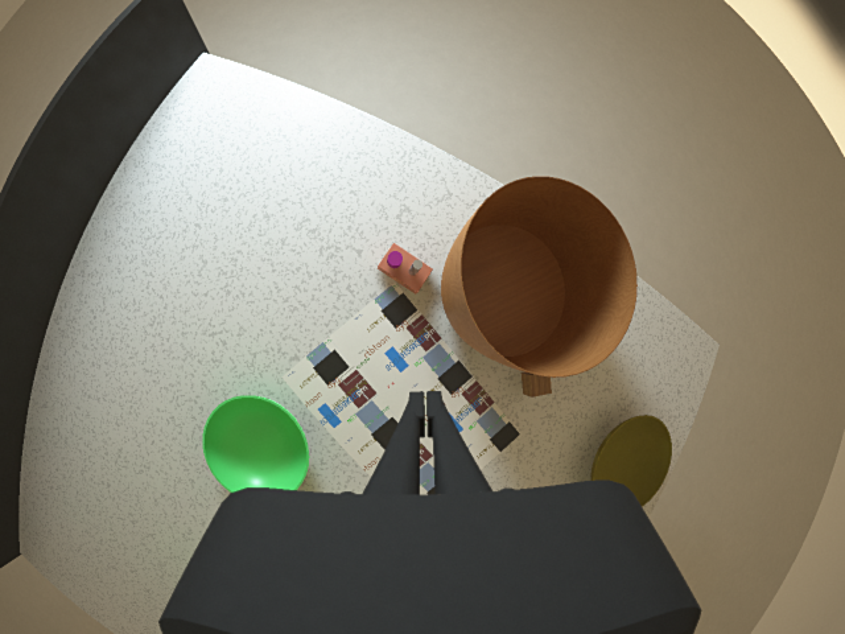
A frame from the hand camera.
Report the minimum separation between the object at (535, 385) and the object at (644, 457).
12.8 centimetres

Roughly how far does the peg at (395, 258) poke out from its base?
2.0 centimetres

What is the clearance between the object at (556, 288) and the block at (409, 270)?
1.3 centimetres

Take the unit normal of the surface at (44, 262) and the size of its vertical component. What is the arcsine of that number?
0 degrees

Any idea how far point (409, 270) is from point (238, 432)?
33.8 centimetres

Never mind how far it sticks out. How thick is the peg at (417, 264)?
1.2 centimetres

